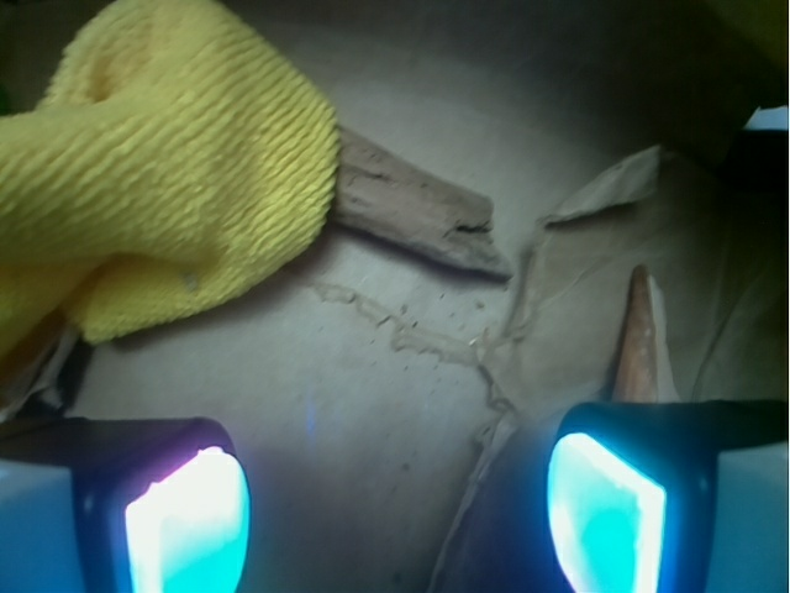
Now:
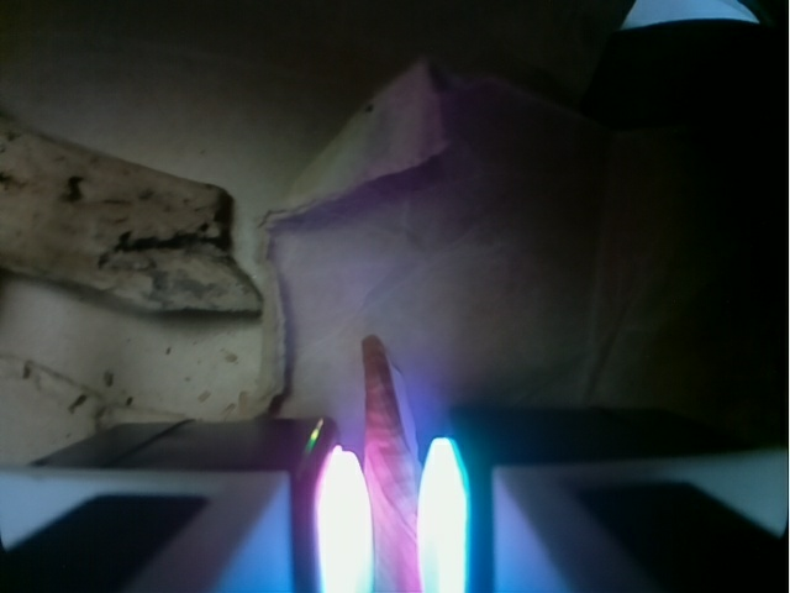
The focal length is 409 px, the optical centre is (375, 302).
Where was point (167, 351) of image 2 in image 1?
[441, 296]
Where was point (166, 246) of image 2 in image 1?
[469, 231]
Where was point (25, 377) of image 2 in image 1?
[350, 302]
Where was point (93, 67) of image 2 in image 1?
[404, 109]
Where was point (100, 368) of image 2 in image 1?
[399, 302]
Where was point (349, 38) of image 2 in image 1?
[570, 114]
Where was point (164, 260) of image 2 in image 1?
[470, 238]
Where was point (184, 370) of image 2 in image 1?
[451, 309]
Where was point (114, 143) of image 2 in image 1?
[419, 162]
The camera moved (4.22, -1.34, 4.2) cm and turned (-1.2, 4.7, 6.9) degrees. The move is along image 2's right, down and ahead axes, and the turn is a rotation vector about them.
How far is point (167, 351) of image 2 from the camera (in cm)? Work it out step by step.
In image 1: (441, 296)
Lens distortion: small
Without the rotation = (441, 296) rotated by (1.2, -4.7, -6.9) degrees = (405, 282)
Parallax in x = 405 − 167 = 238 px
Pixels from centre = 405 − 375 = 30 px
Depth = (focal length × move right − pixels from centre × move ahead) / parallax = (409 × 4.22 − 30 × 4.2) / 238 = (1725.98 − 126) / 238 = 1599.98 / 238 = 6.7 cm
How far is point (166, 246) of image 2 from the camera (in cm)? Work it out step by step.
In image 1: (469, 231)
Lens distortion: small
Without the rotation = (469, 231) rotated by (1.2, -4.7, -6.9) degrees = (425, 215)
Parallax in x = 425 − 166 = 259 px
Pixels from centre = 425 − 375 = 50 px
Depth = (focal length × move right − pixels from centre × move ahead) / parallax = (409 × 4.22 − 50 × 4.2) / 259 = (1725.98 − 210) / 259 = 1515.98 / 259 = 5.9 cm
